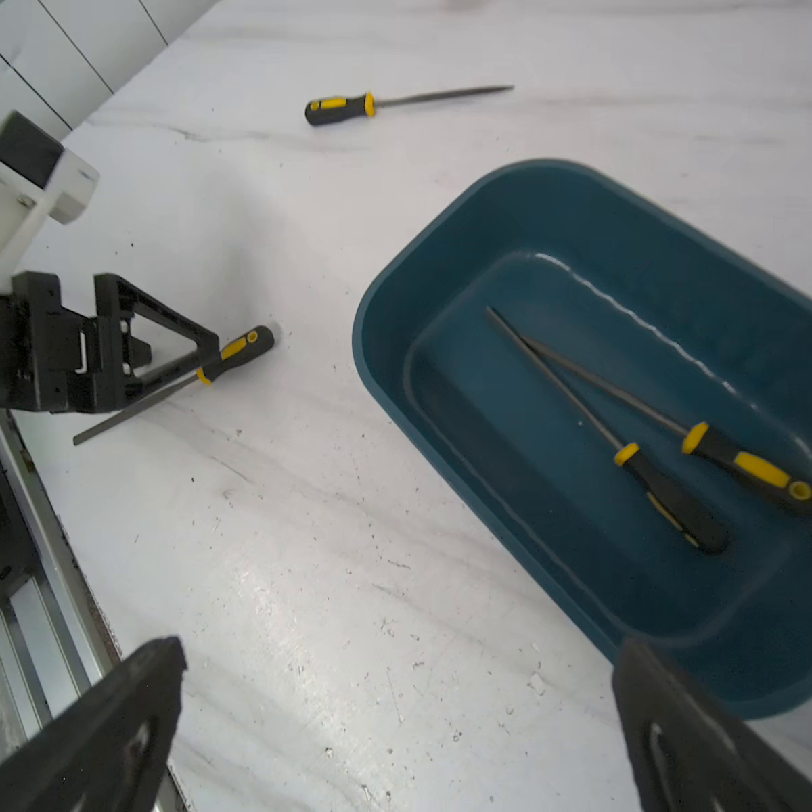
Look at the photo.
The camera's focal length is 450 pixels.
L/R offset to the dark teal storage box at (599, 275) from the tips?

Right 0.122 meters

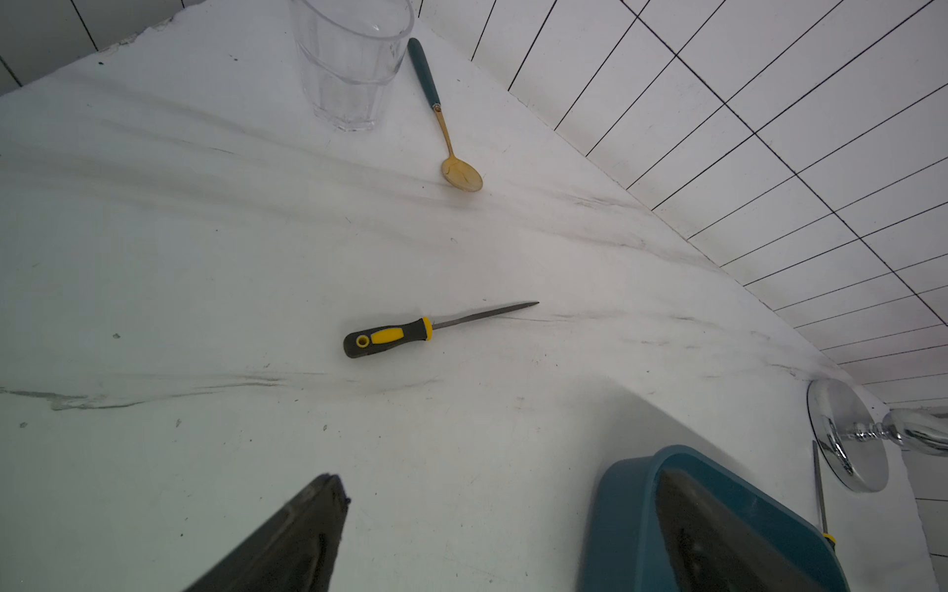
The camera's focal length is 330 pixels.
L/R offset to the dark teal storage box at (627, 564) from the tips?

Right 0.088 meters

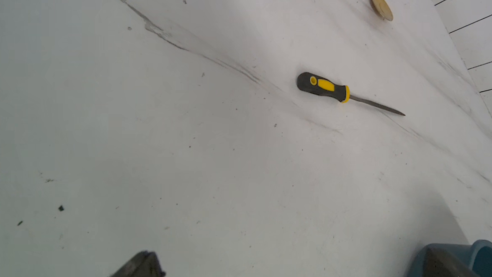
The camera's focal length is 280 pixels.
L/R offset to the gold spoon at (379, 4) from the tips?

Right 0.129 meters

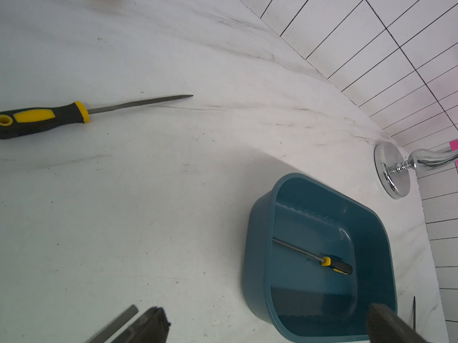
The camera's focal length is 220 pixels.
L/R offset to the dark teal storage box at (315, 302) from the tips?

Right 0.080 meters

